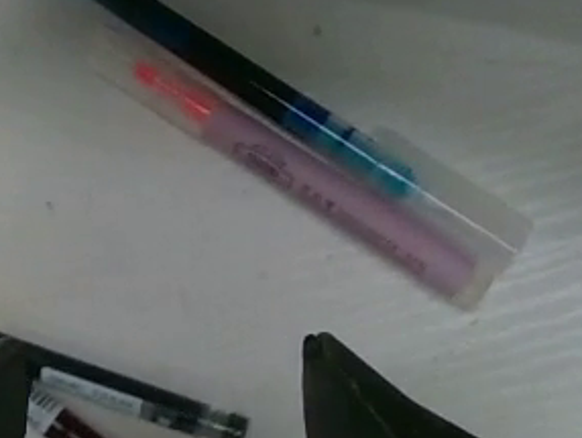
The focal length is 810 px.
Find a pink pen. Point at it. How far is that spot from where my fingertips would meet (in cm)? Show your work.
Where the fingertips would meet: pixel (165, 352), depth: about 14.9 cm
Pink pen: pixel (133, 64), depth: about 21.9 cm
Ahead = object depth - fingertip depth = 21.9 - 14.9 = 7.0 cm
Right of the fingertips: about -1.1 cm
Down from the fingertips: about -6.9 cm
Total distance = sqrt(ahead^2 + right^2 + down^2) = sqrt(7.0^2 + (-1.1)^2 + (-6.9)^2) = 9.9 cm
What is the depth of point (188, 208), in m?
0.217
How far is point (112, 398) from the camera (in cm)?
22.1
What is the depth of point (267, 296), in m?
0.213
